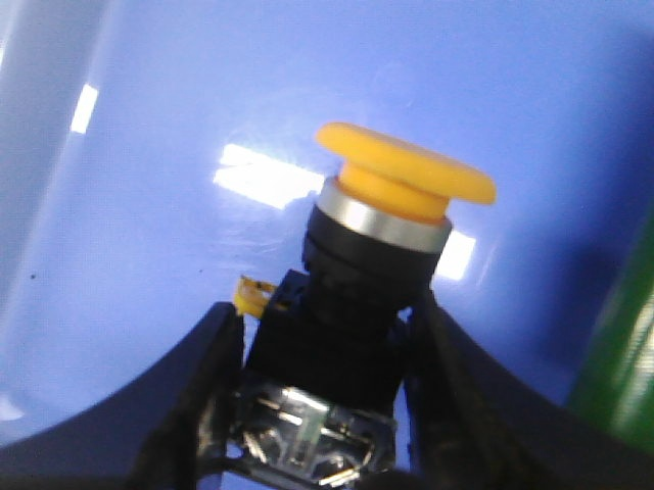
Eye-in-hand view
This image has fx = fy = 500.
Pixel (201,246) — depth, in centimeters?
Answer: ~19.1 centimeters.
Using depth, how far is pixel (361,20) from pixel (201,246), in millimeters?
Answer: ~103 millimeters.
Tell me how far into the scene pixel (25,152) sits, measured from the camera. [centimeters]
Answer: ~18.1 centimeters.
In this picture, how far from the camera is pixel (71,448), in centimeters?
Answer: ~6.6 centimeters.
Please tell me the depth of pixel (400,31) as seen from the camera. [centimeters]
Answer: ~18.6 centimeters.
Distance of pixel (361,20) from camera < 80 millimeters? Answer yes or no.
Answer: No.
